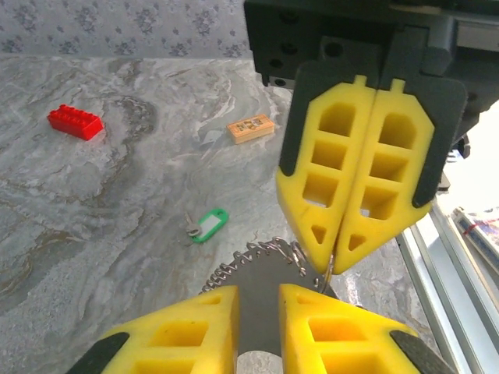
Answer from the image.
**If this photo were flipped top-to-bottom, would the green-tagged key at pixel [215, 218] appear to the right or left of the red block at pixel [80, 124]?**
right

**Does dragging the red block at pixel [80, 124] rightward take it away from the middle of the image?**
no

